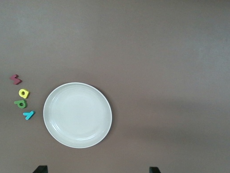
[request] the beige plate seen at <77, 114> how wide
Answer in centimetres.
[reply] 20.3 centimetres
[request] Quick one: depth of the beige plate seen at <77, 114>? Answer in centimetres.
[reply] 51.5 centimetres
